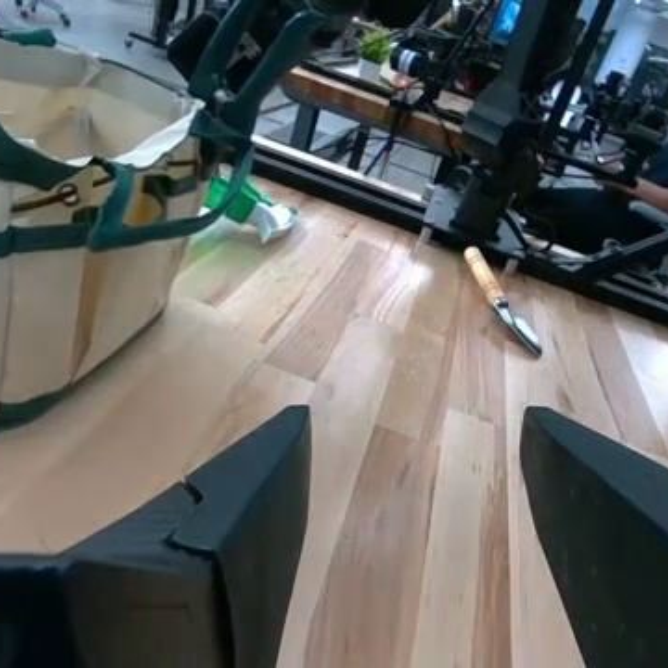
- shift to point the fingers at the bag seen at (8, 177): 5.7 inches to the left, then 1.4 inches up
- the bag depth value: 8.8 inches
